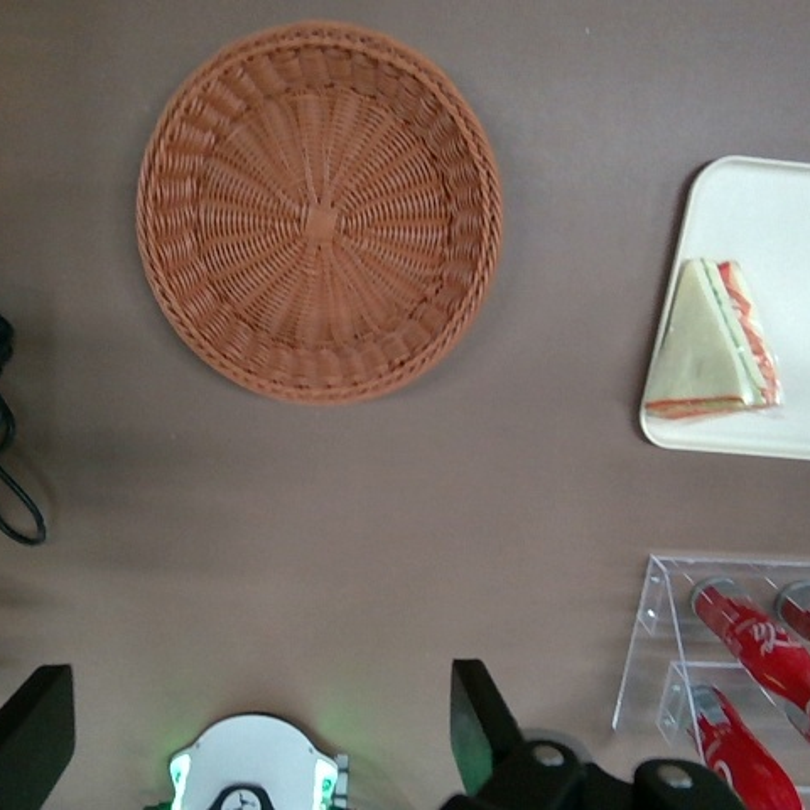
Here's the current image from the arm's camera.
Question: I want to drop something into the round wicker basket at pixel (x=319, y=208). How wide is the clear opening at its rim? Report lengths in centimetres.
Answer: 27.7 centimeters

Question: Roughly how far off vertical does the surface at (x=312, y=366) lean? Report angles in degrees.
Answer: 47 deg

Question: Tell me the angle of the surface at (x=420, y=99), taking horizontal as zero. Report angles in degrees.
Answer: 59 deg

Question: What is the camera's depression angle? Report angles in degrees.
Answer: 73 deg

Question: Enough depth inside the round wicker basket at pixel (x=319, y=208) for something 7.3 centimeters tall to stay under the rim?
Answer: No

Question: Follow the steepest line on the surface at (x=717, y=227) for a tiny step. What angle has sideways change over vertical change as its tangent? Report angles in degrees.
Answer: 90 deg

